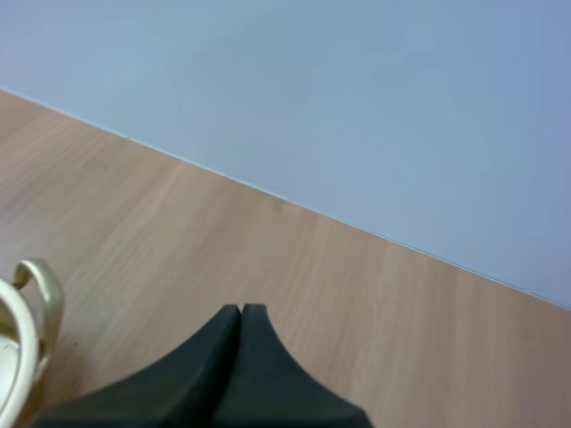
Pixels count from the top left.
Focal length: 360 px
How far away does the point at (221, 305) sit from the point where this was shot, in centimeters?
33.3
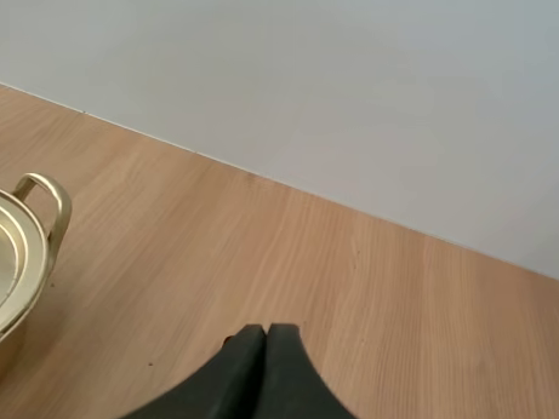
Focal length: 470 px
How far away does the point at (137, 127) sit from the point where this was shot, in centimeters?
56.5
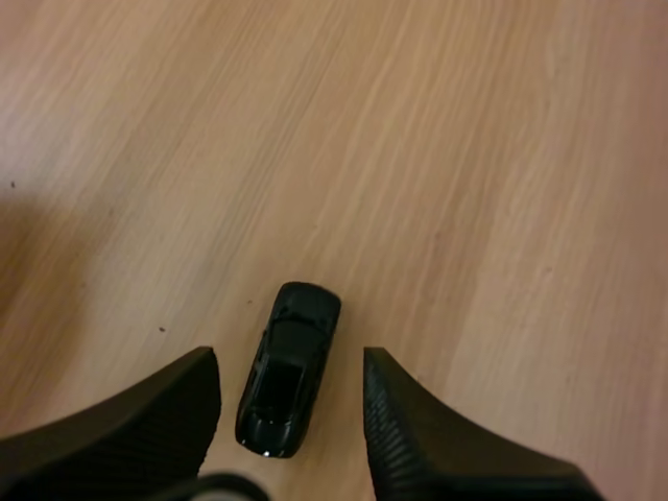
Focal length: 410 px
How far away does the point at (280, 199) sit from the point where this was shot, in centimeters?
19.4
